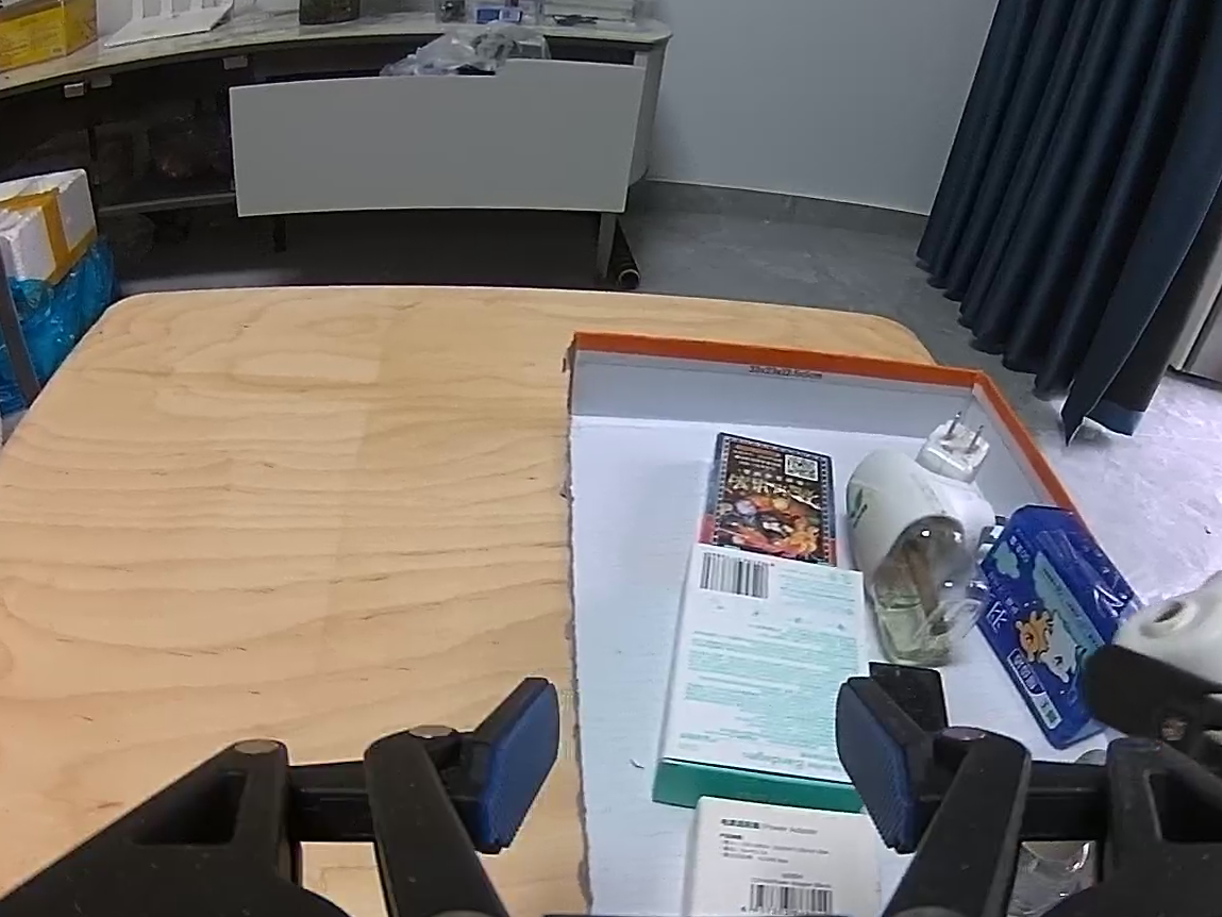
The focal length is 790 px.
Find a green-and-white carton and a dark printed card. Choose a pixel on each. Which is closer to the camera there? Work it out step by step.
Green-and-white carton: pixel (766, 669), depth ≈ 27.0 cm
Dark printed card: pixel (771, 493), depth ≈ 36.0 cm
Comparison: 27.0 < 36.0
Answer: green-and-white carton
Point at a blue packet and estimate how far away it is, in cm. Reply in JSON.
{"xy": [1053, 609], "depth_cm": 30.2}
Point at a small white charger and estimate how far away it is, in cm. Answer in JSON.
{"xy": [959, 449], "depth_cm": 37.4}
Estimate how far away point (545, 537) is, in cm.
34.7
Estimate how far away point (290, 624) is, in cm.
28.5
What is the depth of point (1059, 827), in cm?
9.1
